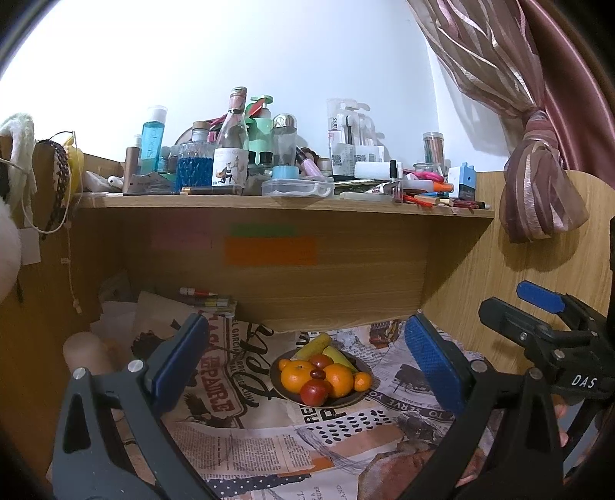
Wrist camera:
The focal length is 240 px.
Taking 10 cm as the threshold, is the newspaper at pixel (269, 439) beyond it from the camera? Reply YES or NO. YES.
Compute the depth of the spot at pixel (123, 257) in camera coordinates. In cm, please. Depth: 43 cm.
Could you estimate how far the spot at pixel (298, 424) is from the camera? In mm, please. About 300 mm from the camera.
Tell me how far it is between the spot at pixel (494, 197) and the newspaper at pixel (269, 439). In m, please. Somewhere around 0.59 m.
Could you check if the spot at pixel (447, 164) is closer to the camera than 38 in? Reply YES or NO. YES.
